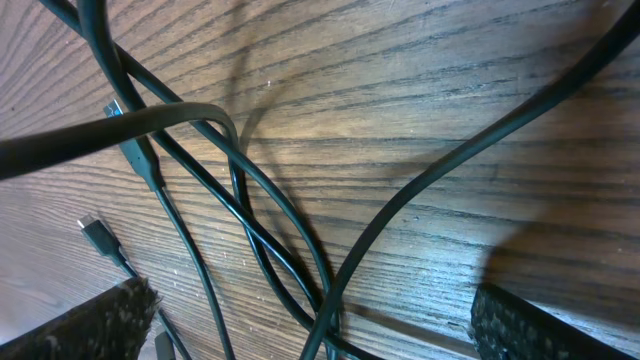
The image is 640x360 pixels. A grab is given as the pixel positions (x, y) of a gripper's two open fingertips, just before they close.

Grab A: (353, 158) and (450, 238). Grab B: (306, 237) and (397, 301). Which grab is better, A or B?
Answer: B

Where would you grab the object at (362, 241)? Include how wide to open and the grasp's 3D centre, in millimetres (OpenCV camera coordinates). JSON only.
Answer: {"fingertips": [[314, 242], [388, 293]], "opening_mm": 33, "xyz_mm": [12, 34, 123]}

